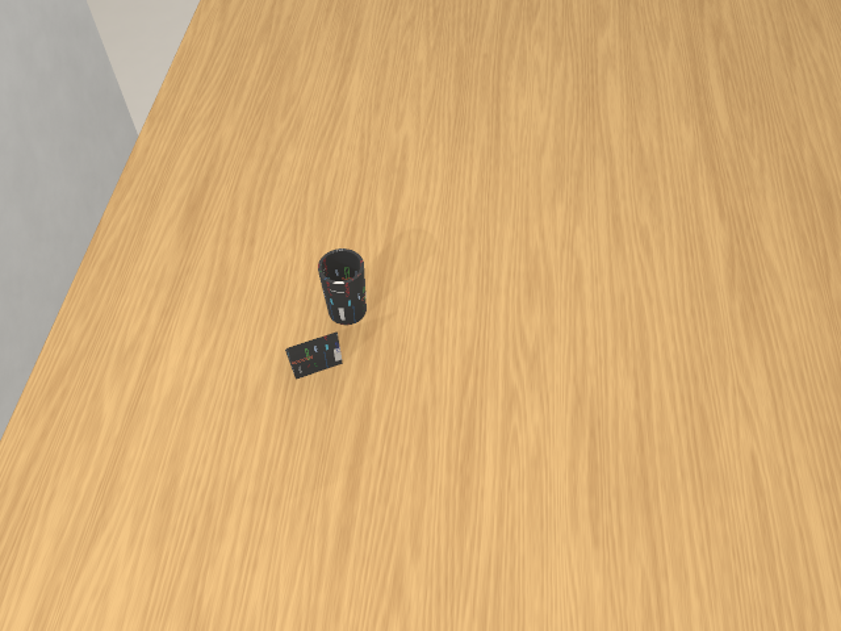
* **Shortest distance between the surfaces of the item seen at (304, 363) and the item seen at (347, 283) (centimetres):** 1.4 cm
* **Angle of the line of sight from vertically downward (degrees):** 37 degrees
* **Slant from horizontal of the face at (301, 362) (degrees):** 90 degrees
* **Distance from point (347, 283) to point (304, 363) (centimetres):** 7.9 cm
